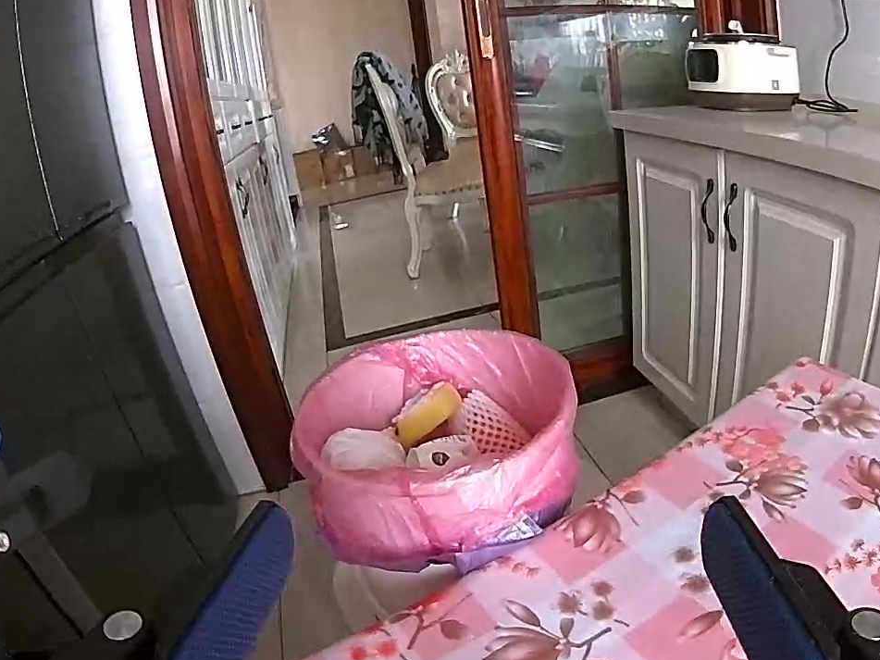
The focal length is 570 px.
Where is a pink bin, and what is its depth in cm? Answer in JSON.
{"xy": [465, 516], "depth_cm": 37.5}
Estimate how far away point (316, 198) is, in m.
4.780
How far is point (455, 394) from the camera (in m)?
0.550
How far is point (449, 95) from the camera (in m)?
3.293
